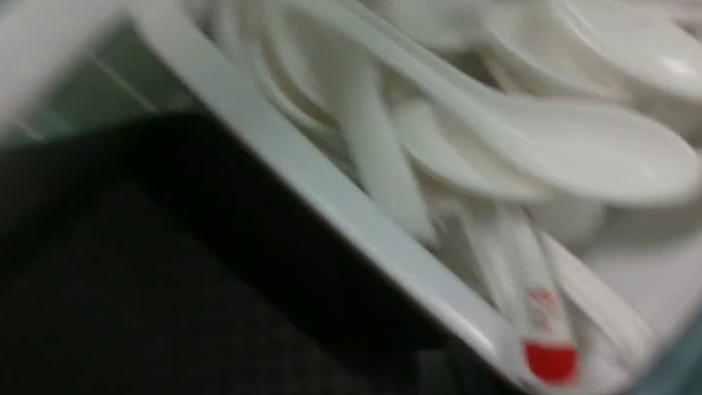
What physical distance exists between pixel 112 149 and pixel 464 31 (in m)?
0.144

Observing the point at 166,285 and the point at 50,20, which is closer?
the point at 50,20

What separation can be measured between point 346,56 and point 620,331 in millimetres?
126

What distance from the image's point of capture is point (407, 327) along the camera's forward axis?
37.3cm

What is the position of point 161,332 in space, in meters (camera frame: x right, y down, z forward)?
(-0.074, 0.053, 0.349)

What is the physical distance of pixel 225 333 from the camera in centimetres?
35.6

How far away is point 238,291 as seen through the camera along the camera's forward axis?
0.360 metres

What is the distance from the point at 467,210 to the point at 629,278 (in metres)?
0.060

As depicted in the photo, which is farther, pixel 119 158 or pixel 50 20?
pixel 119 158

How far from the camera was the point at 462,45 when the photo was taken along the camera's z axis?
321 millimetres

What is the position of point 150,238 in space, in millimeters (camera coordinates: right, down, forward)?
(-79, 16, 352)

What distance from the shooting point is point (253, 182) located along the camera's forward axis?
0.365 meters

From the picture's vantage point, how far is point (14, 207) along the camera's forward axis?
336mm

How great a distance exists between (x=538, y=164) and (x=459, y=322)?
0.060 meters

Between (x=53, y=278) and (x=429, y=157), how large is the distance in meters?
0.150

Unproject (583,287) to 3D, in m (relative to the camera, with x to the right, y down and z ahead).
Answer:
(0.077, 0.030, 0.302)

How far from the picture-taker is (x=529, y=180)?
302 mm

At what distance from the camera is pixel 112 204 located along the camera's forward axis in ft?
1.146

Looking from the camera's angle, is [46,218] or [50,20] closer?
[50,20]

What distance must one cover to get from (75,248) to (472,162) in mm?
155

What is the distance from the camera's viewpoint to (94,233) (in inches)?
13.60
